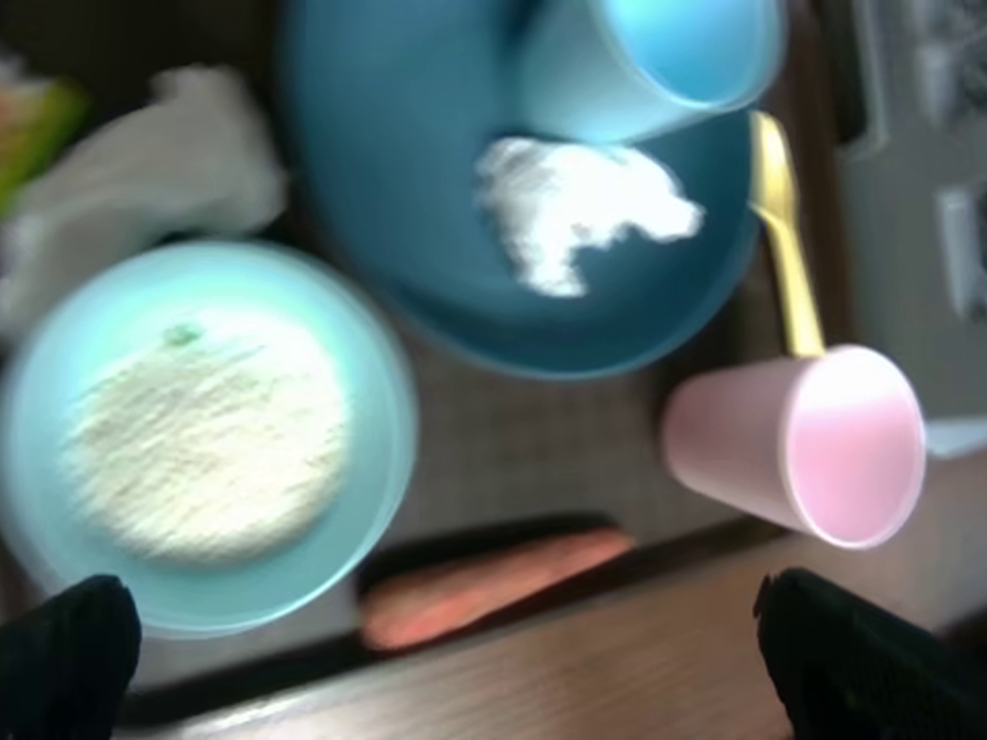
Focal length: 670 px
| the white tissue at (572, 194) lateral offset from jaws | 2.0 in right |
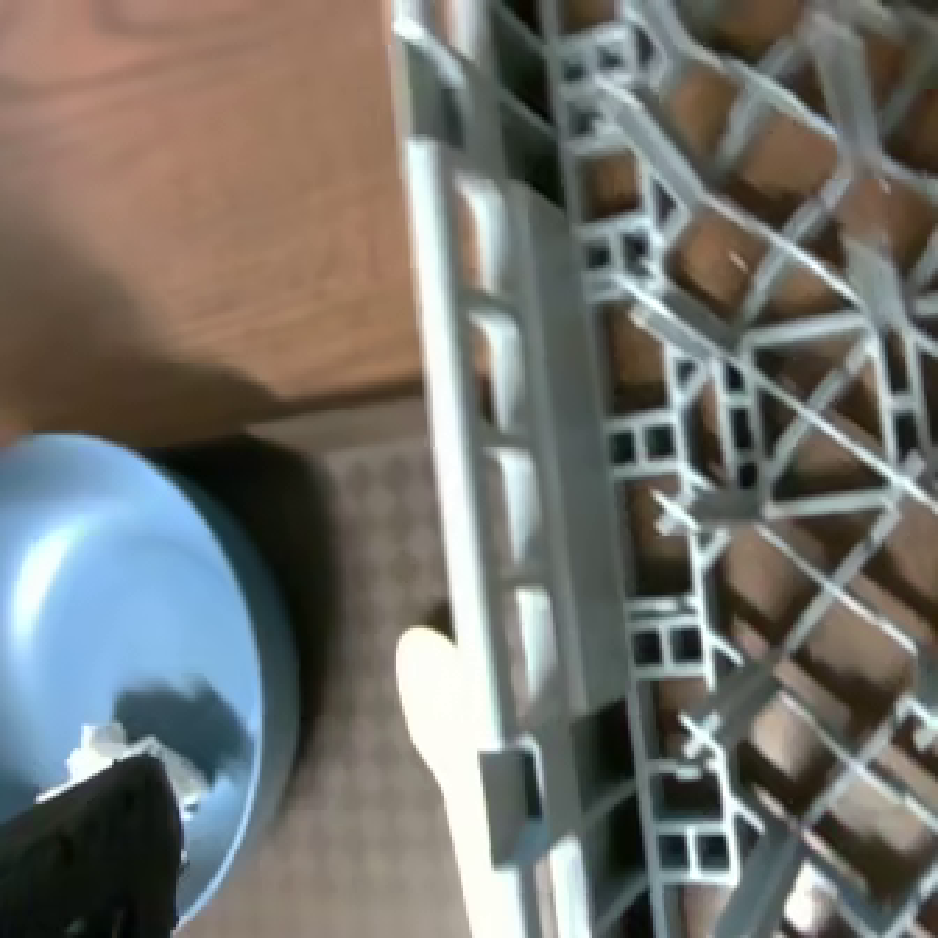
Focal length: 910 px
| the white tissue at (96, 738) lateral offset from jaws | 8.4 in left |
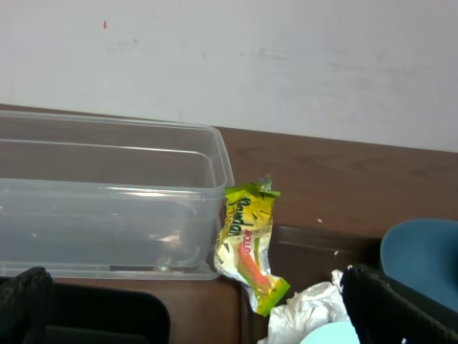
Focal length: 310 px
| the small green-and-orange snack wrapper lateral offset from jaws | 1.6 in right |
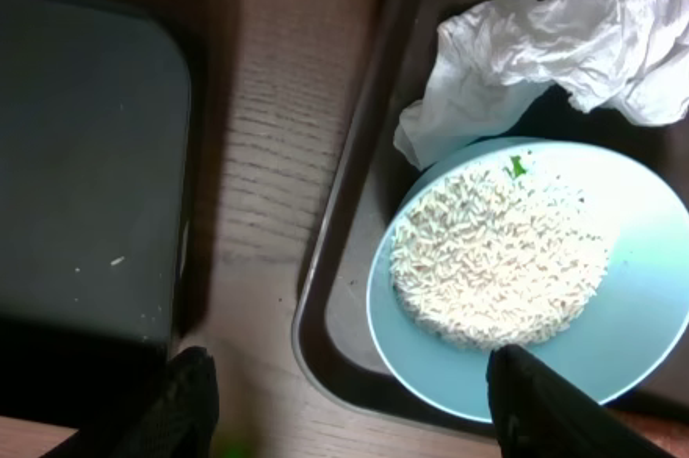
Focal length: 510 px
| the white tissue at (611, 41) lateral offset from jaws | 3.3 in right |
